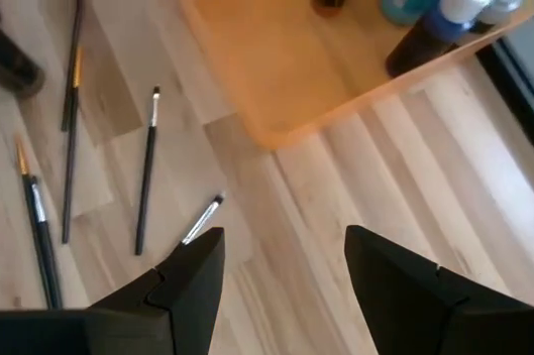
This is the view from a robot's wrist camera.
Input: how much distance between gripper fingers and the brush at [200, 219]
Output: 0.16 m.
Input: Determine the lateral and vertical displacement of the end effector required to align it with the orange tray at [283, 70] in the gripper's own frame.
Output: 0.01 m to the right, 0.05 m up.
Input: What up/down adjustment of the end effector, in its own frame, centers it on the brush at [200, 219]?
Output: 0.06 m down.
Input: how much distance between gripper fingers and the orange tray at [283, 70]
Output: 0.22 m.
